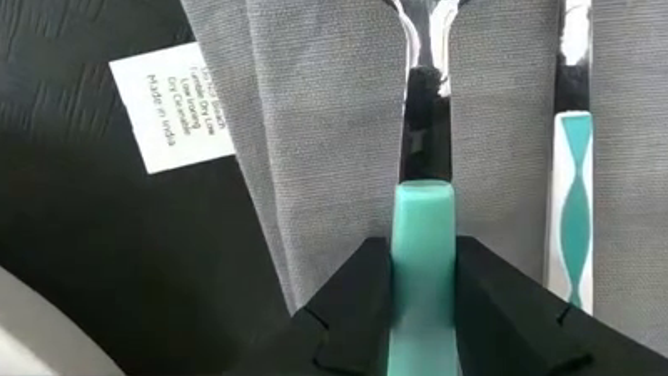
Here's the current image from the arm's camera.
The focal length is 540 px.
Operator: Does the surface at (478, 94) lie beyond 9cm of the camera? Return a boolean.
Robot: True
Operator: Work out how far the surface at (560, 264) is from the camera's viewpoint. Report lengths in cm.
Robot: 11cm.
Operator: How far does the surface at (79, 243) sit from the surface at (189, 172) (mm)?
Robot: 36mm.
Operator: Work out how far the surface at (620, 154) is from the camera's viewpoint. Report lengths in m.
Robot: 0.11m.
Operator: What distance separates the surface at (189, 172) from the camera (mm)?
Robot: 127mm.
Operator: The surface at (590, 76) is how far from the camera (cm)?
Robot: 10cm.
